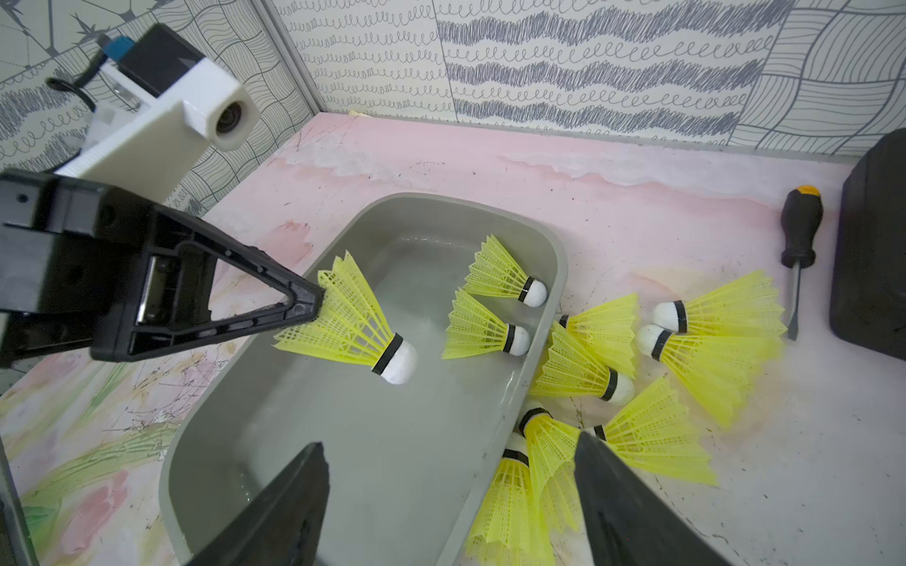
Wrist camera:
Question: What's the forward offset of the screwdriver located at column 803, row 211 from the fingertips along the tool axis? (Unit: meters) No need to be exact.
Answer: 0.23 m.

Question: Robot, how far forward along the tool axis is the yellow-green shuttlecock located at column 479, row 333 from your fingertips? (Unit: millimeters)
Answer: 170 mm.

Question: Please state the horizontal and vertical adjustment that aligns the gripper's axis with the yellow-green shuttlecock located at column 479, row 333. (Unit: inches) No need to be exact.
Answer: 1 in right / 3 in down.

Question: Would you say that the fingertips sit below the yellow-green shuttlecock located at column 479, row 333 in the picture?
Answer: Yes.

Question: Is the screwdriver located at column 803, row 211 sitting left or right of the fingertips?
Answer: Right.

